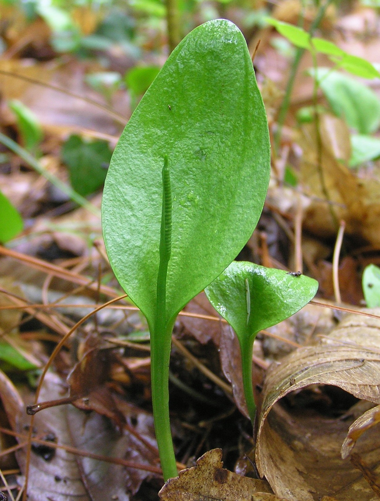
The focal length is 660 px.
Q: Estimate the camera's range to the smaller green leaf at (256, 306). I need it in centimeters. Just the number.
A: 16.3
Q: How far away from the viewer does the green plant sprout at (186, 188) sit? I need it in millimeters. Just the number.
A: 156
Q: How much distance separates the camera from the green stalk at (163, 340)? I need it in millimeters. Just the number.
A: 156
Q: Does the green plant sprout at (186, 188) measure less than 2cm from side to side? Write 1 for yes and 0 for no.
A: 0
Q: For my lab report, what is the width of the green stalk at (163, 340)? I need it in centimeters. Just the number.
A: 0.5
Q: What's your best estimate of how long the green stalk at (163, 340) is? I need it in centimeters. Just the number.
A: 7.8
